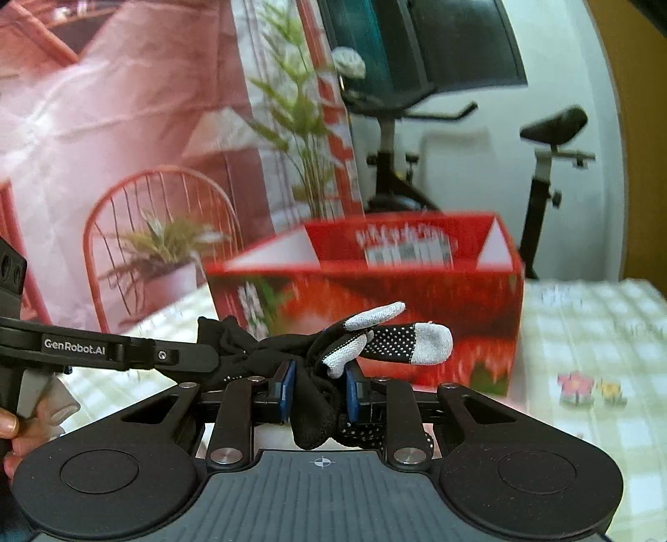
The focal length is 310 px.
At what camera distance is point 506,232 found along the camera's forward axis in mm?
275

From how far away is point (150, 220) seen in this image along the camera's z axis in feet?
2.076

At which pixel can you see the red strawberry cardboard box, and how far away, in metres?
(417, 309), 0.229 metres

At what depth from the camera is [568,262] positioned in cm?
94.0

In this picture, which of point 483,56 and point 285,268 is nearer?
point 285,268

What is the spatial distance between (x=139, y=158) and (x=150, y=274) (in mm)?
278

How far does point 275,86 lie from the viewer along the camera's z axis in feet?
2.587

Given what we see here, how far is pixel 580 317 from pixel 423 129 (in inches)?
46.19

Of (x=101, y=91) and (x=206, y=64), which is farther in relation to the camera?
(x=206, y=64)

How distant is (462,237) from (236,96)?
2.316 feet

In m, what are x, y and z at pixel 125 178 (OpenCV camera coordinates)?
(-0.439, -0.255, 0.569)

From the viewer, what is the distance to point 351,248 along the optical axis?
481 millimetres

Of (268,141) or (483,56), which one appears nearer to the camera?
(268,141)

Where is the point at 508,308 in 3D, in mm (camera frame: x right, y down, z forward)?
(135, 12, 194)

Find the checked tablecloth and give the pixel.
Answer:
(592, 334)

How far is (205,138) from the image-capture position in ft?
2.255

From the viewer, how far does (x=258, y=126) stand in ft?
2.570

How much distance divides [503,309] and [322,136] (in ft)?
3.035

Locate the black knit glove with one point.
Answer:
[334,355]

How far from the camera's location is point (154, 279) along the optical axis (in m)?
0.664
